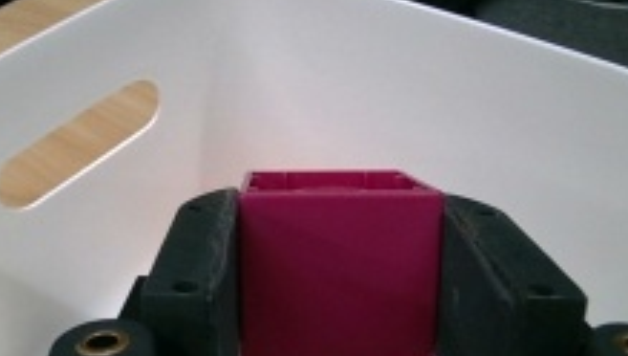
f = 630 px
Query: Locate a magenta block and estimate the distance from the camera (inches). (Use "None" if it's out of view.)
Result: [339, 274], 3.9 in
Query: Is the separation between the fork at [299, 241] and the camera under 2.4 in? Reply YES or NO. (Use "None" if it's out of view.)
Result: None
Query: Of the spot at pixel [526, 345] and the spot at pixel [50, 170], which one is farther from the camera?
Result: spot at pixel [50, 170]
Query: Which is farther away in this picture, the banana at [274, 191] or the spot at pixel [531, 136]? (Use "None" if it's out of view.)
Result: None
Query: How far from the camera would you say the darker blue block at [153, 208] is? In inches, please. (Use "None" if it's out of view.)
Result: None
